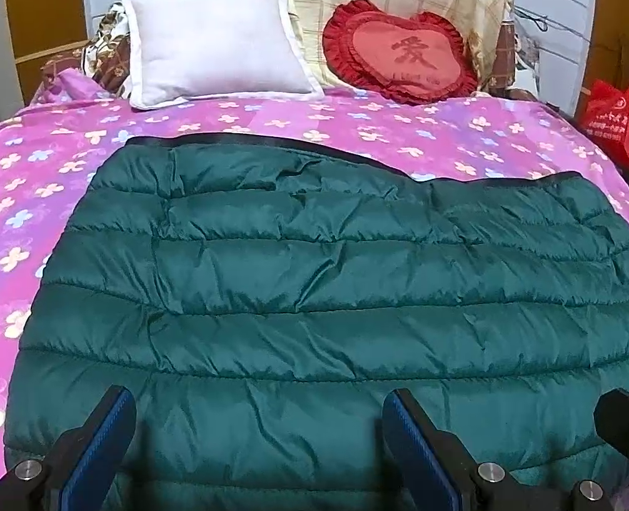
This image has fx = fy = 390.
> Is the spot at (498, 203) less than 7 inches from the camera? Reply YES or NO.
NO
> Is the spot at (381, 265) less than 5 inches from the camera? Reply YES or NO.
NO
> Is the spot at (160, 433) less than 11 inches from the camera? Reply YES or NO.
YES
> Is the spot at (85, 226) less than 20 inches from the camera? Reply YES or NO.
YES
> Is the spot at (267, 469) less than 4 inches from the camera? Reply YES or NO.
NO
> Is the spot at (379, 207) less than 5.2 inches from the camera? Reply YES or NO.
NO
